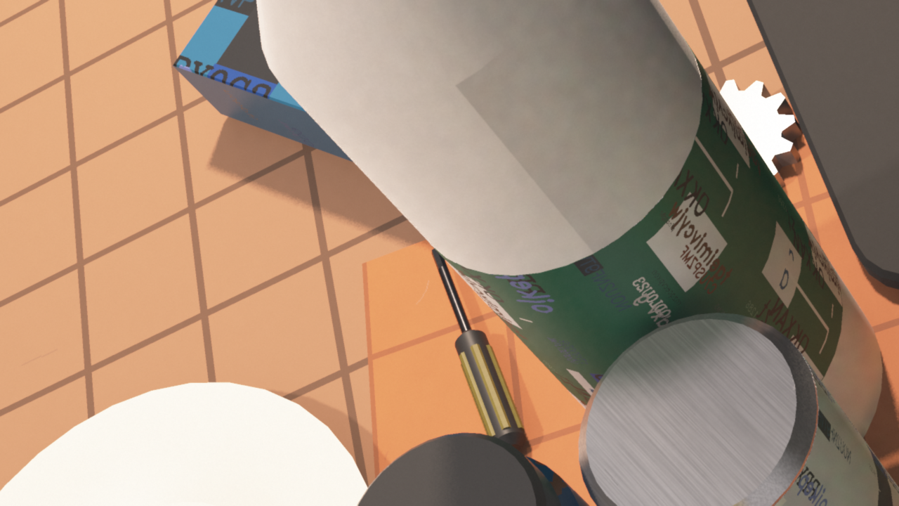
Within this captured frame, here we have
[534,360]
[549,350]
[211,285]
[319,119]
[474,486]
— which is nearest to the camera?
[319,119]

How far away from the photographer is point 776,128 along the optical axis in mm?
695

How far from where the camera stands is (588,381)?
1.879 feet

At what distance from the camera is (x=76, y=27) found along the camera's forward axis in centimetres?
93.3

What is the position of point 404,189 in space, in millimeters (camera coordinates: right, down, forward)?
(-11, -16, 498)

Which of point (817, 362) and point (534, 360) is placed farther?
point (534, 360)

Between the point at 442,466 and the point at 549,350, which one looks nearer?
the point at 442,466

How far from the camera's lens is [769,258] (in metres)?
0.559

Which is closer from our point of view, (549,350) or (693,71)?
(693,71)

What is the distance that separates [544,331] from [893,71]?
20.0 centimetres

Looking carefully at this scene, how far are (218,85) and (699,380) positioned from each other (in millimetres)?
344

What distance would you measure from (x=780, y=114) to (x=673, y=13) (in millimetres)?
79

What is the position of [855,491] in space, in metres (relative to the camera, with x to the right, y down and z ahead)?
(0.106, 0.062, 0.524)

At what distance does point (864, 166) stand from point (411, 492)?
0.223 meters

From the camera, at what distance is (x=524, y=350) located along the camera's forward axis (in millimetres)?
708

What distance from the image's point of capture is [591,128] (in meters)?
0.484

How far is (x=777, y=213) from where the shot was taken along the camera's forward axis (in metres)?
0.564

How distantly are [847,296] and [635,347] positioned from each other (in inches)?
4.44

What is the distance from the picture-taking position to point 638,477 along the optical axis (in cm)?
51.3

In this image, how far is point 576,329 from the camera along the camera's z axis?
54.3 centimetres

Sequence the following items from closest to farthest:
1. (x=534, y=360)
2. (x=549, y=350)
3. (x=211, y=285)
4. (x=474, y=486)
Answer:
(x=474, y=486) < (x=549, y=350) < (x=534, y=360) < (x=211, y=285)

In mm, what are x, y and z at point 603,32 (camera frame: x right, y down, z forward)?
(37, -52, 476)

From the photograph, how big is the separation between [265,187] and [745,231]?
0.314 m
